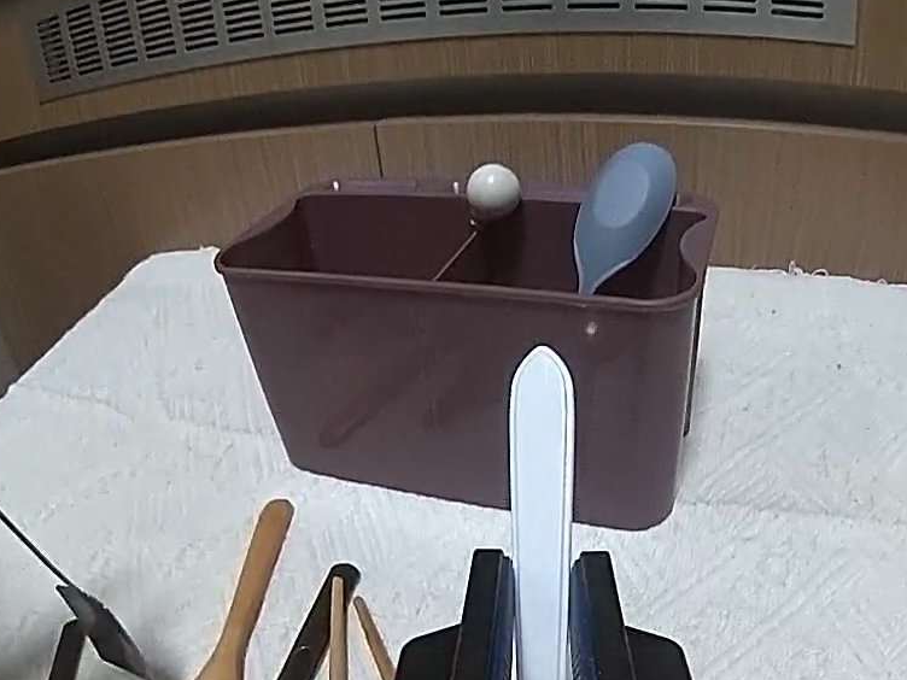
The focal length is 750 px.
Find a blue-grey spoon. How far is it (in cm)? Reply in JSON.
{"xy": [625, 216], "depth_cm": 27.7}
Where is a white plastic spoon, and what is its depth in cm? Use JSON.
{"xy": [542, 531], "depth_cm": 12.4}
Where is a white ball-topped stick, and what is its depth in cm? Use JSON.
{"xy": [495, 188], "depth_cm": 28.5}
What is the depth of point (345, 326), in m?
0.27
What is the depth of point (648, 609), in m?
0.26
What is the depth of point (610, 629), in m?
0.10
